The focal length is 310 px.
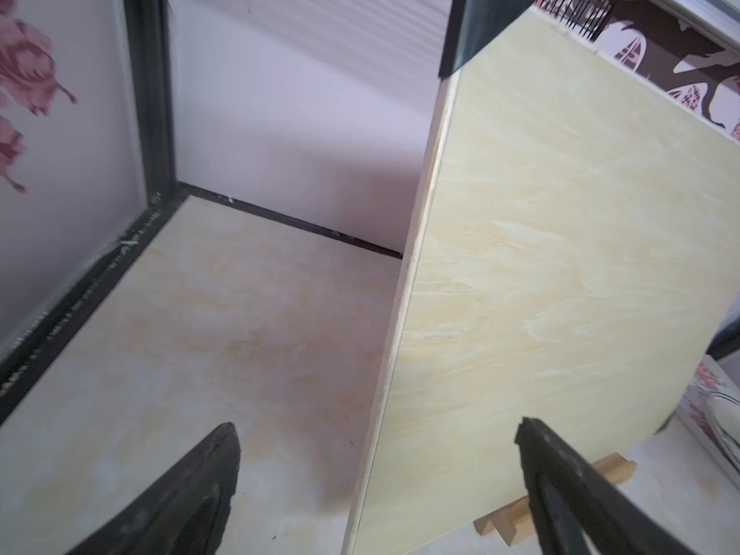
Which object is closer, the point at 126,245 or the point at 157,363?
the point at 157,363

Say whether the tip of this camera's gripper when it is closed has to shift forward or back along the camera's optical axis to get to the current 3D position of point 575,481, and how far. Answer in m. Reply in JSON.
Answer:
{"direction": "back", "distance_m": 0.023}

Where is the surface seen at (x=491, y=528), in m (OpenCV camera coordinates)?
(0.112, 0.216, 0.290)

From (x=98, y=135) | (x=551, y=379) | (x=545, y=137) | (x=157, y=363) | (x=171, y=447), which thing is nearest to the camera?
(x=545, y=137)

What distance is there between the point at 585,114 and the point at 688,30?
42.8cm

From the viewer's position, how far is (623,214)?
0.186 meters

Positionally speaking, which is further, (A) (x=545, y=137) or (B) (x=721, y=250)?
(B) (x=721, y=250)

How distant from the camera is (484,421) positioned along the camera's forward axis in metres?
0.204

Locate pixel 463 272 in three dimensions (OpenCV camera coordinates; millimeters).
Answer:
(45, -3, 150)

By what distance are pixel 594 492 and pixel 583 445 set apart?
28.9cm

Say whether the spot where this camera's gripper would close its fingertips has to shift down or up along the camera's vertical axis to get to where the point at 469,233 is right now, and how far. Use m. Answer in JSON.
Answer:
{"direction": "up", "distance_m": 0.067}

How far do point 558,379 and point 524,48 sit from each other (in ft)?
0.662

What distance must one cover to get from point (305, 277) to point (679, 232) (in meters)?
0.378

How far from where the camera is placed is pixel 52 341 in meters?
0.286

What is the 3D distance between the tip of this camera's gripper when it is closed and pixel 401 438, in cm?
8.7

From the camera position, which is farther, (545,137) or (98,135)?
(98,135)

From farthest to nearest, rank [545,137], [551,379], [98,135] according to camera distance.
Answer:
1. [98,135]
2. [551,379]
3. [545,137]

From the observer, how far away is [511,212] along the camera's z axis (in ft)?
0.489

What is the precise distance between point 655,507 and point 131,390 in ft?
1.880

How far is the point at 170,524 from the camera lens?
0.236ft

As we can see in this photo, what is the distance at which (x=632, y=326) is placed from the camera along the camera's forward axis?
24.6 centimetres

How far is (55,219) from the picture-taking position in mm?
316

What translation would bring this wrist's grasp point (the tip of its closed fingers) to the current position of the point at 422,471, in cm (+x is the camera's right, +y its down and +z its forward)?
(3.1, 6.4, 9.7)

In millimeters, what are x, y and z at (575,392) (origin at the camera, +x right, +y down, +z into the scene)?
(162, 84, 244)

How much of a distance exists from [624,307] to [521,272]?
125 millimetres

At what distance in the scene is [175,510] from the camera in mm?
73

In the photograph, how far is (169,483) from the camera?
7.3cm
